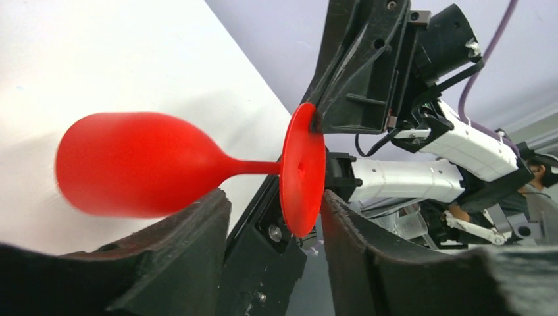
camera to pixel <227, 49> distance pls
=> It's 64.6 cm away.
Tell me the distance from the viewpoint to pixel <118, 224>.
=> 30.5 cm.
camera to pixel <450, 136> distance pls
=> Maybe 35.8 cm.
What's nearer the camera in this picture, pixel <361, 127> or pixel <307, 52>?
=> That's pixel <361, 127>.
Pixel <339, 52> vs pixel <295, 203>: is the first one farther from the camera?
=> yes
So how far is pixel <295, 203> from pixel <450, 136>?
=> About 29.7 cm apart.
